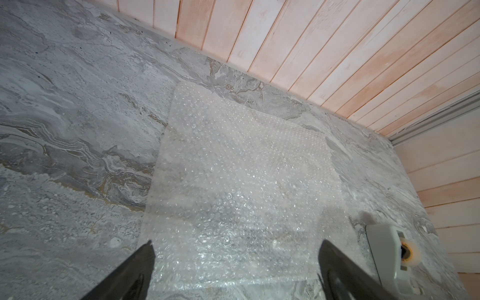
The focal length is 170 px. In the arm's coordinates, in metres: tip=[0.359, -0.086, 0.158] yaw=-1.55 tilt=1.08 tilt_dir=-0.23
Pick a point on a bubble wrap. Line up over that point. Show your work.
Bubble wrap: at (245, 182)
Spot straight below the gripper: (187, 257)
Offset right in the picture ≈ 0.082 m
Offset up in the picture ≈ 0.102 m
Picture right, in the arm's axes = (cos(yaw), sin(yaw)) = (cos(-1.55), sin(-1.55)) = (0.021, -1.000)
Picture up, in the arm's axes = (-sin(yaw), cos(yaw)) = (1.000, 0.021)
Move = offset right × picture right + offset up × picture up = 0.082 × (0.021, -1.000) + 0.102 × (1.000, 0.021) = (0.104, -0.080) m
New position = tip + move = (0.359, -0.086) + (0.104, -0.080) = (0.463, -0.166) m
Length of the move = √(0.104² + (-0.080)²) = 0.131 m
Lined up to begin with (within 0.02 m)? 0.131 ≥ 0.02, so no
